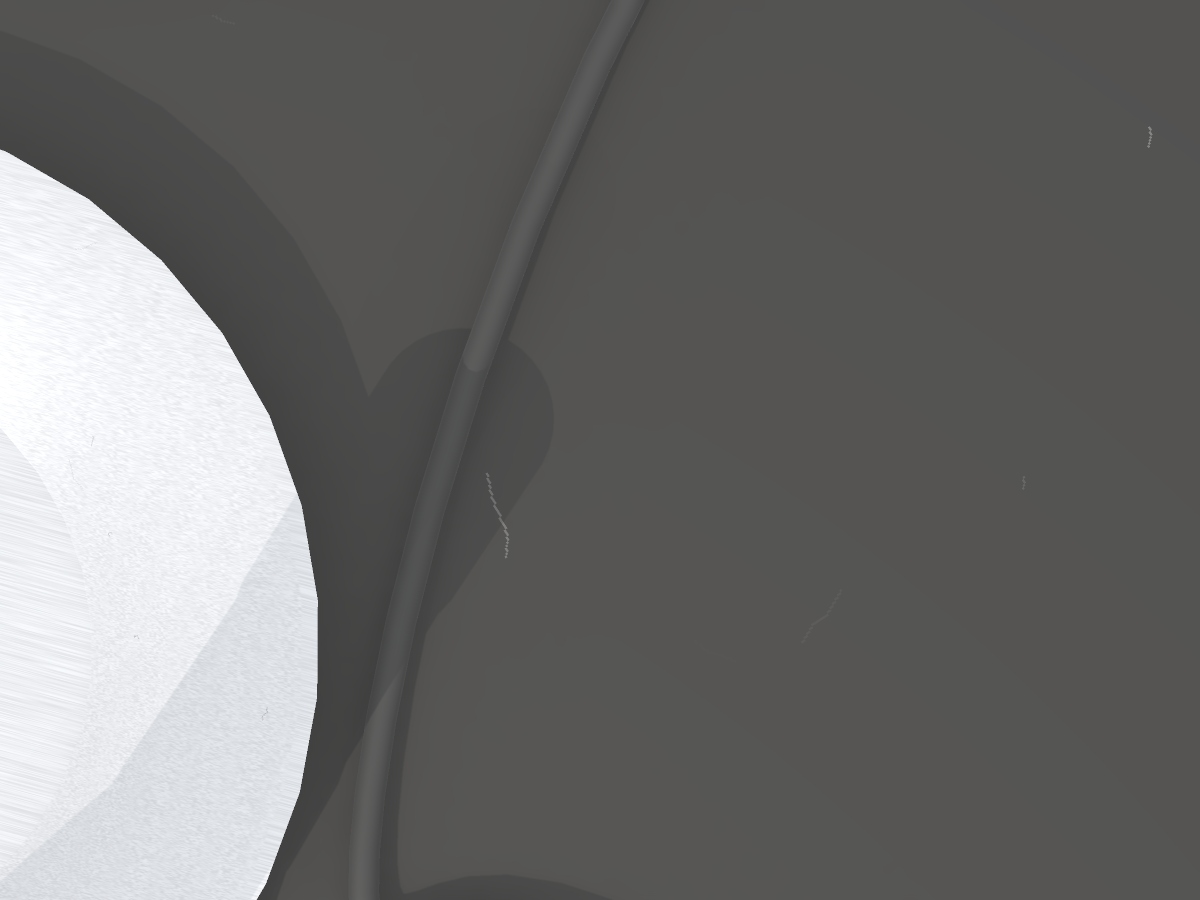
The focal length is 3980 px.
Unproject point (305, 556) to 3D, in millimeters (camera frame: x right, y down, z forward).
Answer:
(-60, 22, 805)

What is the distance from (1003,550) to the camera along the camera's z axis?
823mm

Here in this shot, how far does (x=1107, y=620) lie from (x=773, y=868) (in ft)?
0.282

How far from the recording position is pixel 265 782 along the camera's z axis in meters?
0.803

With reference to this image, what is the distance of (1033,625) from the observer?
0.821 meters

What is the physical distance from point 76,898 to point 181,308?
12.2 centimetres

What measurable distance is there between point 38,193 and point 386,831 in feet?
0.488

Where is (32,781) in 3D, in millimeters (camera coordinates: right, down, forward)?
(-116, 68, 815)

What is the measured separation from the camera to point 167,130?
0.830 m

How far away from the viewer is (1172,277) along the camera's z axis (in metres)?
0.828

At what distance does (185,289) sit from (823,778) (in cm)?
16.5

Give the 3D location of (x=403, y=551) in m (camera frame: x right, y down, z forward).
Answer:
(-0.040, 0.021, 0.818)

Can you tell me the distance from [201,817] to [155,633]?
0.039m

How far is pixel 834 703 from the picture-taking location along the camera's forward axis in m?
0.820

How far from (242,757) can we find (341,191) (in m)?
0.120

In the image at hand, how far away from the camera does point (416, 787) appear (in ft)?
2.686

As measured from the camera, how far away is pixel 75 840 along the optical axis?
31.91 inches

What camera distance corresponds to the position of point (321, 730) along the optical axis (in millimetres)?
820
